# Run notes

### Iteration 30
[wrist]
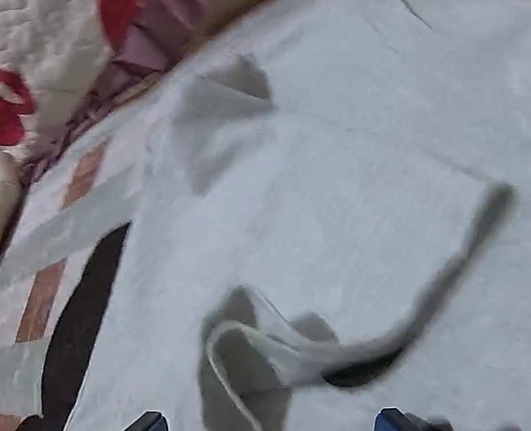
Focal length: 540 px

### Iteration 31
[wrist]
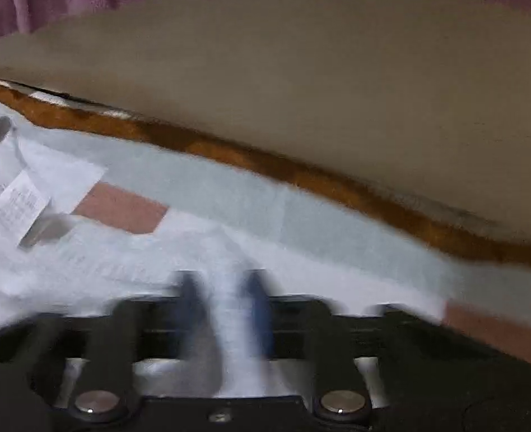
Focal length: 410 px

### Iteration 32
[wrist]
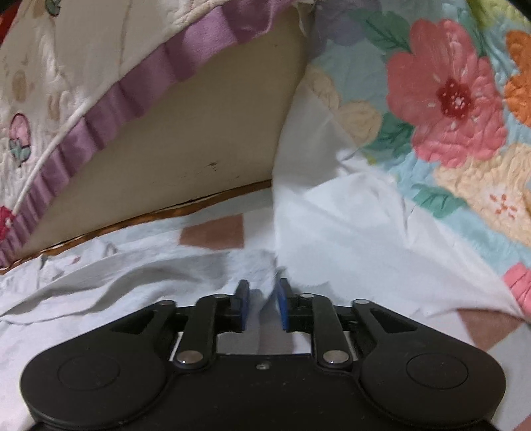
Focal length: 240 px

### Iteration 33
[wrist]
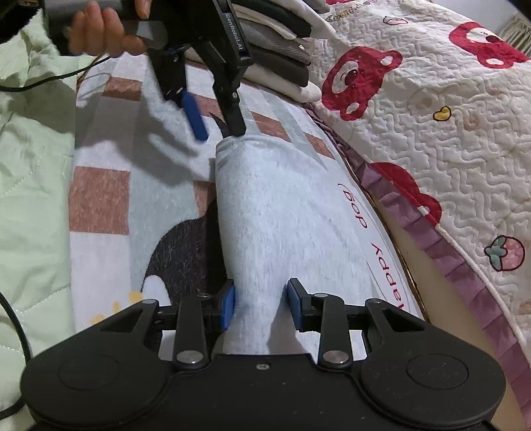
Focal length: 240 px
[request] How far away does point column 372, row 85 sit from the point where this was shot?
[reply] 19.1 inches.
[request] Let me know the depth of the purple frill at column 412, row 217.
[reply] 16.2 inches.
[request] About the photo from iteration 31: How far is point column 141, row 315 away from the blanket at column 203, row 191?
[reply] 4.9 inches.
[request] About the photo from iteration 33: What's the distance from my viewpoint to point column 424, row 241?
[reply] 15.3 inches.
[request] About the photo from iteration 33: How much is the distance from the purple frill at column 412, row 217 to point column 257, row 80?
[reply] 18.3 inches.
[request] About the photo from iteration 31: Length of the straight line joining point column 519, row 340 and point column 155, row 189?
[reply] 7.7 inches.
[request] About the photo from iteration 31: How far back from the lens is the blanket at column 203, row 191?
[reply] 8.3 inches.
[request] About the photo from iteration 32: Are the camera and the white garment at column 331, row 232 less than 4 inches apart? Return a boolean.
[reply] False
